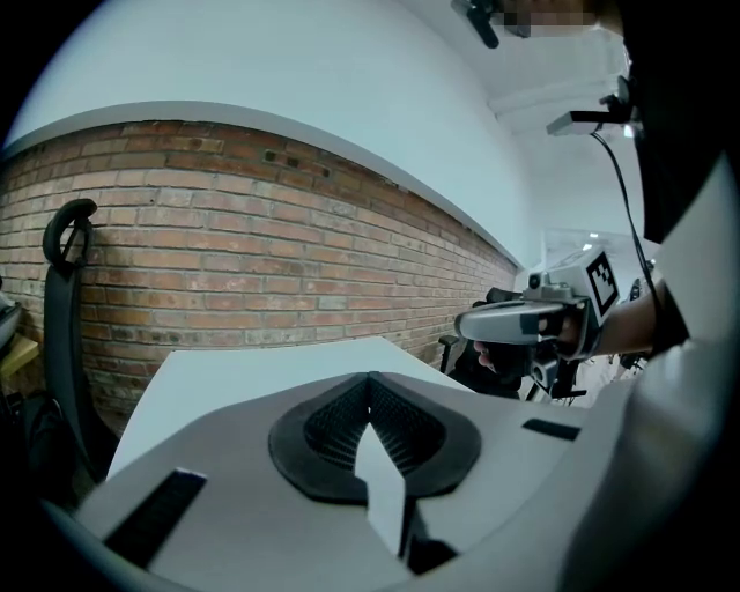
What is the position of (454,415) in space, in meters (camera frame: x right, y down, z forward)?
(0.034, 0.050, 0.058)

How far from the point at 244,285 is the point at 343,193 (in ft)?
1.48

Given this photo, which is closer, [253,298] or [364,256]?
[253,298]

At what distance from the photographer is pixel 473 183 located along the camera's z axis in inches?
32.28

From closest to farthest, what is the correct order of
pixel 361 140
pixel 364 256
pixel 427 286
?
pixel 361 140, pixel 364 256, pixel 427 286

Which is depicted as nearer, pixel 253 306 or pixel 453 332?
pixel 253 306

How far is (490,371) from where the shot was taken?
3.331 feet

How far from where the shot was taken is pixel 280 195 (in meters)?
0.46

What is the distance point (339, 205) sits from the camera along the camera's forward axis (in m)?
0.57

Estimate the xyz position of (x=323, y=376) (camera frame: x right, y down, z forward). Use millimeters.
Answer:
(-129, 226, 442)

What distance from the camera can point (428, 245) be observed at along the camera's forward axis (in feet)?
2.85

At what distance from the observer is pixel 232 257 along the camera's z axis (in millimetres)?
419

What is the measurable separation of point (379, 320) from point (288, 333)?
1.277 feet

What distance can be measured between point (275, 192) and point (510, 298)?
158.6cm

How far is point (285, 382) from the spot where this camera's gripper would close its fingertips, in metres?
0.39

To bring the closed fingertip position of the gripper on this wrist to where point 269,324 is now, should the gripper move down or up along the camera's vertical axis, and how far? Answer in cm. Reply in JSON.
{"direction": "down", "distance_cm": 4.6}

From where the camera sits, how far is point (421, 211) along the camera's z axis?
797 millimetres

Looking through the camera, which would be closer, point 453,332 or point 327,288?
point 327,288

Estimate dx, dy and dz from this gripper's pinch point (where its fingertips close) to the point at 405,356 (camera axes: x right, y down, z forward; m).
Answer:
(0.121, 0.181, 0.509)

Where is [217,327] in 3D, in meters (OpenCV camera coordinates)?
(-0.455, 0.102, 0.419)

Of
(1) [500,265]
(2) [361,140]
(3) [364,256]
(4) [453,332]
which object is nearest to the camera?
(2) [361,140]

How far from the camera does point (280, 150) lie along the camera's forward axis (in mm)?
418

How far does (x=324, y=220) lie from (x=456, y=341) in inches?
37.28

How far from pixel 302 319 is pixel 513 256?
2057mm

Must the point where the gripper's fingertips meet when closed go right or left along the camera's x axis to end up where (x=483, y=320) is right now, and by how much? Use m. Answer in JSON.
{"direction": "right", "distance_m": 0.096}

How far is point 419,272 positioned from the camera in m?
0.87

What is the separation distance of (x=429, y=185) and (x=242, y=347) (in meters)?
0.90
